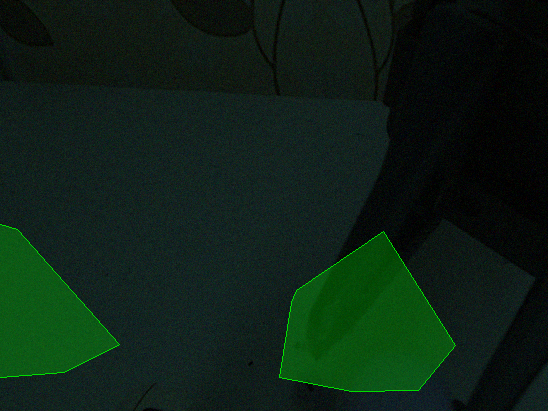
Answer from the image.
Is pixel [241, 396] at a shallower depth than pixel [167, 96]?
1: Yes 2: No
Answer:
1
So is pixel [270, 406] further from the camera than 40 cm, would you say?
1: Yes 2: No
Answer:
2
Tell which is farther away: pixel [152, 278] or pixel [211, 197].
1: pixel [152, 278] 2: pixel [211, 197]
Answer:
2
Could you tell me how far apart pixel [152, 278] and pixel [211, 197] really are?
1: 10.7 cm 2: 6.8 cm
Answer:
1
